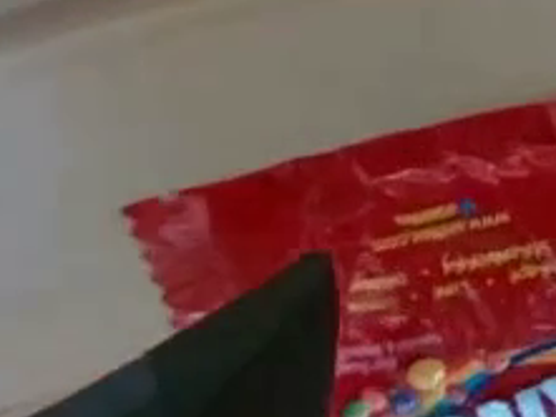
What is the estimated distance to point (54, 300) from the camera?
0.13m

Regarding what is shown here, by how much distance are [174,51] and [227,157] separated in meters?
0.02

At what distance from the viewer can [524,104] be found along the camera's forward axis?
11.3 cm

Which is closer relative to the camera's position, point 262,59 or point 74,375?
point 262,59

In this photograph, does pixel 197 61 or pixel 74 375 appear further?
pixel 74 375

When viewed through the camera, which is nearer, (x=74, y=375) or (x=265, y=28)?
(x=265, y=28)

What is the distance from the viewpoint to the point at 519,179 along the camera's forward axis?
0.381 ft

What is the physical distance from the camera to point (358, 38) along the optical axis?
11.3 centimetres

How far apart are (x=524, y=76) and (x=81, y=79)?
0.06 m

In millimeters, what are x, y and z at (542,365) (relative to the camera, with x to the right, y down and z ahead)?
(41, 25, 123)

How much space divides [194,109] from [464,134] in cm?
3.8

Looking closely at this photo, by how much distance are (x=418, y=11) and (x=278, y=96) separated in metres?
0.02

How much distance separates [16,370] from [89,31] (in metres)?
0.06

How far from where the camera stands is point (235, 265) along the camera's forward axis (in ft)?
0.42

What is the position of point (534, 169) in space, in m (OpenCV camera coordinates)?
(0.038, -0.006, 0.116)

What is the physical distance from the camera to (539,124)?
0.11 metres

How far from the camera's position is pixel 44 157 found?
12.6 centimetres

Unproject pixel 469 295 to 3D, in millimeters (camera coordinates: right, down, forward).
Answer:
(29, 13, 122)

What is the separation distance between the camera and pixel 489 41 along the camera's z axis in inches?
4.38

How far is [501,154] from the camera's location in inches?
4.55

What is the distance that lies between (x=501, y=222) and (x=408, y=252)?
0.01 meters
